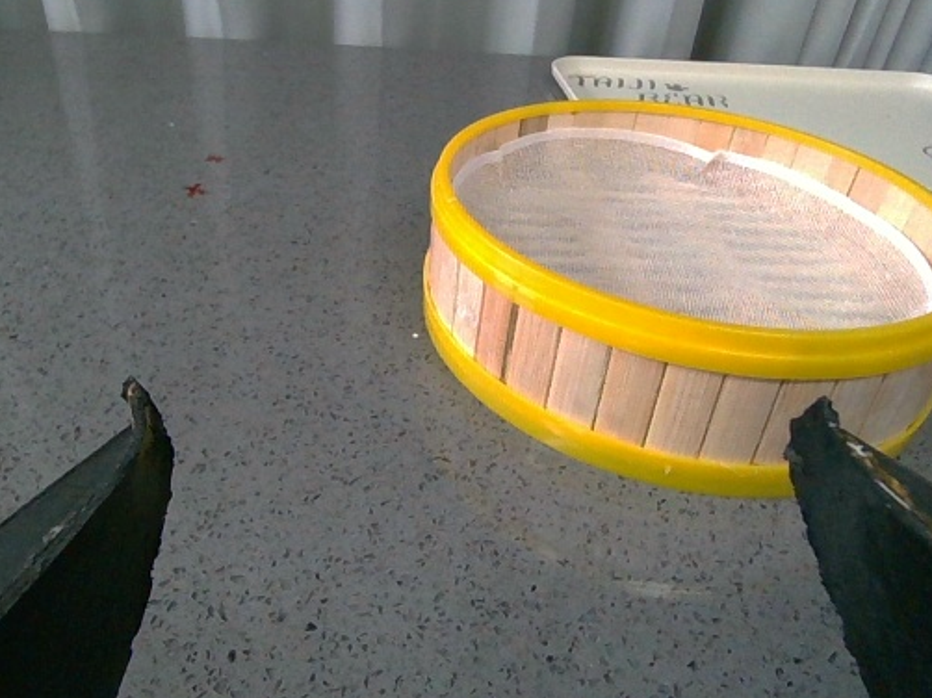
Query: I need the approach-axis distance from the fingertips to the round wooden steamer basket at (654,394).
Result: Around 114 millimeters.
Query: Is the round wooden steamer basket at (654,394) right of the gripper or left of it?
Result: Right.
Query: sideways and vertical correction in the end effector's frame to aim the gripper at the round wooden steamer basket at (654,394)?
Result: Right: 72 millimeters and down: 83 millimeters.
